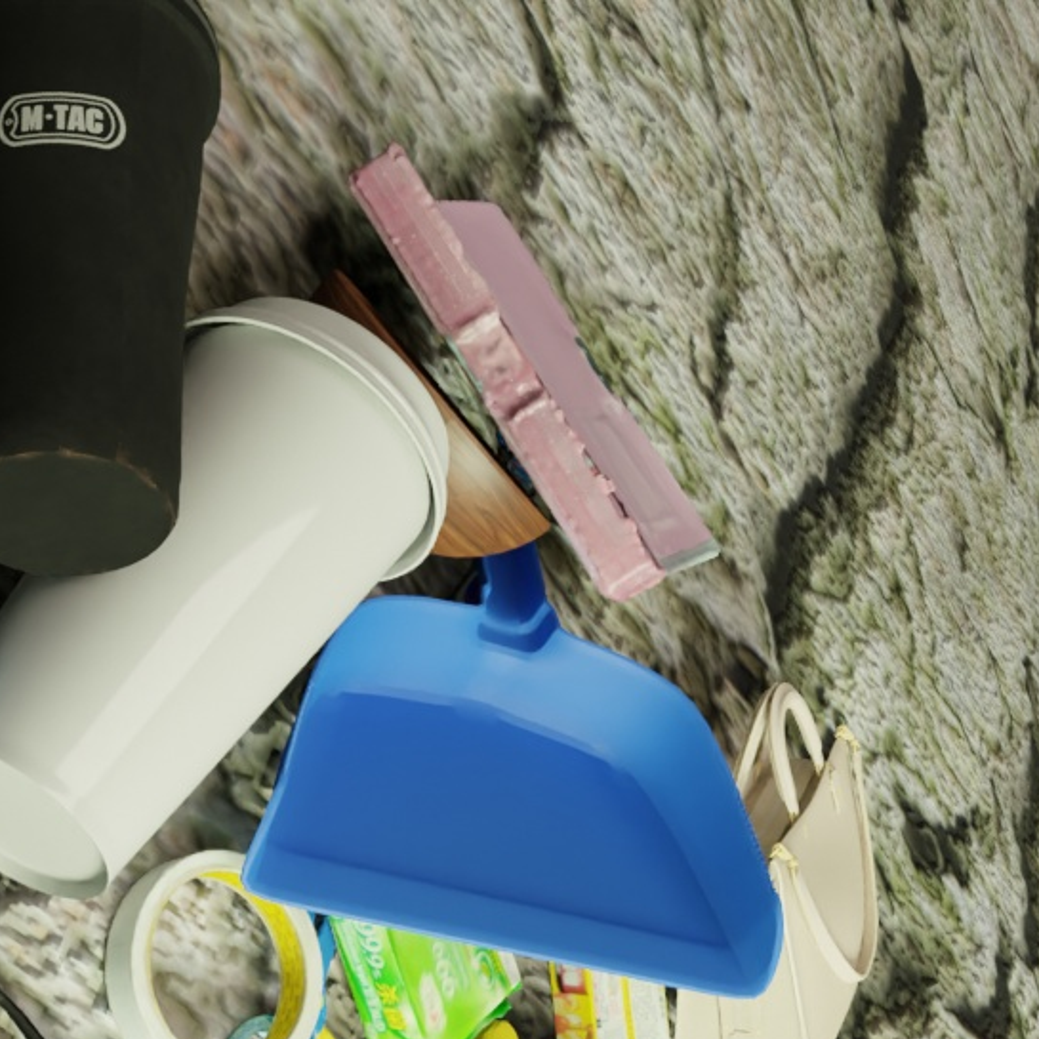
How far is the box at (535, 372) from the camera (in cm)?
86.8
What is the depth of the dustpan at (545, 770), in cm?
80.4
